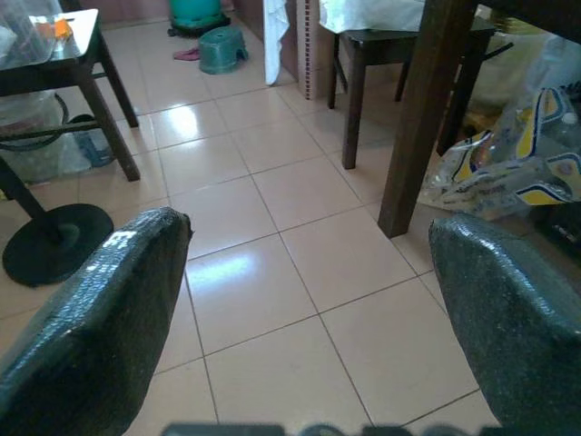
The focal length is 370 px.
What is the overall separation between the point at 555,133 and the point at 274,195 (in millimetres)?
751

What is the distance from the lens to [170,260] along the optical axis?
88mm

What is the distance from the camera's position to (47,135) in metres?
1.083

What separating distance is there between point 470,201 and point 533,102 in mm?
288

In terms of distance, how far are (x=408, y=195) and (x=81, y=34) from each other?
3.287ft

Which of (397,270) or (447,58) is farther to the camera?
(397,270)

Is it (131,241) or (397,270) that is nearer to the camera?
(131,241)

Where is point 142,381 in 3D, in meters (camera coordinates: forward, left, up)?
(0.075, 0.030, -0.034)

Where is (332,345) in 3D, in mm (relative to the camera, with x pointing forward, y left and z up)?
(841, -96, -300)

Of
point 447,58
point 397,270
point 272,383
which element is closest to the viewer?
point 447,58

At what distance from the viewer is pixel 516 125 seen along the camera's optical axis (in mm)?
927

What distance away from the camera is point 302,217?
1097 mm

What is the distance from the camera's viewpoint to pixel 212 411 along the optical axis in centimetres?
76.3

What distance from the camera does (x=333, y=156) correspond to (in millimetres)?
1278

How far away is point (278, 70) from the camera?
1594mm

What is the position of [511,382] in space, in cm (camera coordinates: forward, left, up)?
(6.9, -4.1, -3.1)

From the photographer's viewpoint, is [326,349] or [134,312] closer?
[134,312]

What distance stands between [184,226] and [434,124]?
2.558ft

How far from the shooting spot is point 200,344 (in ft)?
2.813

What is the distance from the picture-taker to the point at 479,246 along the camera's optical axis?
78mm

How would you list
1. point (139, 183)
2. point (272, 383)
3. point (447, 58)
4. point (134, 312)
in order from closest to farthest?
1. point (134, 312)
2. point (447, 58)
3. point (272, 383)
4. point (139, 183)

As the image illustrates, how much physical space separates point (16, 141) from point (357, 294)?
3.585 ft

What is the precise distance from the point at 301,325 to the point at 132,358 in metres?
0.842
